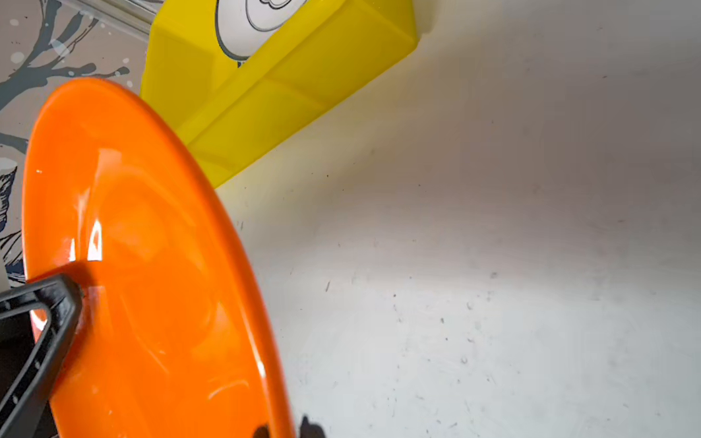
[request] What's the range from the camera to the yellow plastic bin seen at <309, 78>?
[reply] Approx. 35.4 cm
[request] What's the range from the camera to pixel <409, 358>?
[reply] Approx. 29.5 cm
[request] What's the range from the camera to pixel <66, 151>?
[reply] Approx. 13.1 cm
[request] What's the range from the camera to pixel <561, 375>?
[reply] Approx. 23.5 cm
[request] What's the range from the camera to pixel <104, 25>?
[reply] Approx. 70.4 cm
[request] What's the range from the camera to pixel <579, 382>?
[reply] Approx. 22.9 cm
